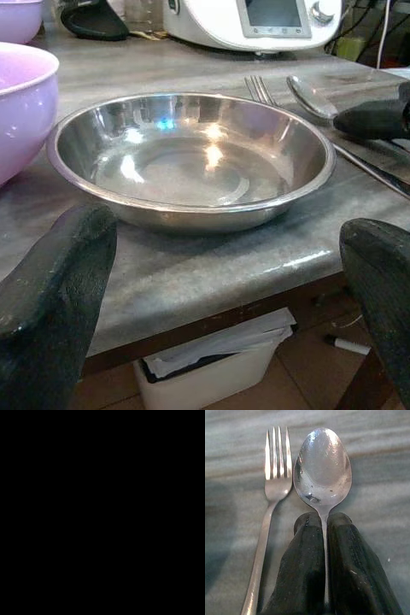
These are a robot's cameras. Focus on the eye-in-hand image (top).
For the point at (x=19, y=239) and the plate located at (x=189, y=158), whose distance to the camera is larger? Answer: Looks like the plate located at (x=189, y=158).
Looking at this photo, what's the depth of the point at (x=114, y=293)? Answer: I'd estimate 14 centimetres.
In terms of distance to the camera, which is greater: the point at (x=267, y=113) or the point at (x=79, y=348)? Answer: The point at (x=267, y=113) is deeper.
